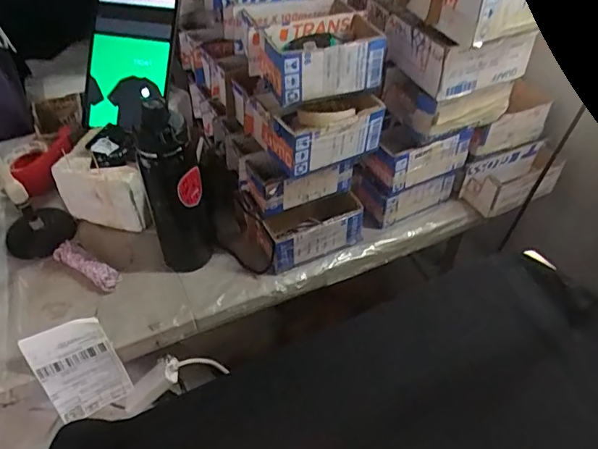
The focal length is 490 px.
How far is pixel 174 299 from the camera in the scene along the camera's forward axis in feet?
2.360

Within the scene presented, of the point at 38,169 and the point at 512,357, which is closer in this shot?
the point at 512,357

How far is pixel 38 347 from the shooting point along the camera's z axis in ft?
2.086

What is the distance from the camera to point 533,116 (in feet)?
2.745

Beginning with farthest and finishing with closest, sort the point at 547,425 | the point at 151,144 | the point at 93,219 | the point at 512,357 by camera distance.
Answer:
the point at 93,219, the point at 151,144, the point at 512,357, the point at 547,425

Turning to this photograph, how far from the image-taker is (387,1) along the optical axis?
2.460ft

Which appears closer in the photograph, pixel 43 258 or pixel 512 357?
pixel 512 357

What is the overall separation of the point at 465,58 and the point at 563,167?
36.6 centimetres

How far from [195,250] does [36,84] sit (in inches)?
36.47

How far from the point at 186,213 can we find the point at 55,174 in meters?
0.261

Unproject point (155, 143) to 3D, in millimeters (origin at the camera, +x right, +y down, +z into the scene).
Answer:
(-183, -103, 621)

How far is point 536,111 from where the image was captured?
0.833 metres

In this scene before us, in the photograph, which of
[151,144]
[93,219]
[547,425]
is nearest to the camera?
[547,425]

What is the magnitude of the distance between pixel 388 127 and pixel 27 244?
25.62 inches

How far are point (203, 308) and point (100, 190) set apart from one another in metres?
0.271

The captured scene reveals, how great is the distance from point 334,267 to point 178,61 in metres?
0.482

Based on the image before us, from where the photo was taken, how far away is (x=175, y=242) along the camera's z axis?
0.750m

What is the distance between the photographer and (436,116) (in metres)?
0.715

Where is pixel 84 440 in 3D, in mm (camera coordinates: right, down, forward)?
(-215, 216, 487)

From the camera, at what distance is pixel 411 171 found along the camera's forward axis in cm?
78.1

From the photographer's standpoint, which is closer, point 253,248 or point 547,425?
point 547,425

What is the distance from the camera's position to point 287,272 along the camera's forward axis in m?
0.781

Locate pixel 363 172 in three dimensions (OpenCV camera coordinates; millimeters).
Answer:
(111, -89, 842)
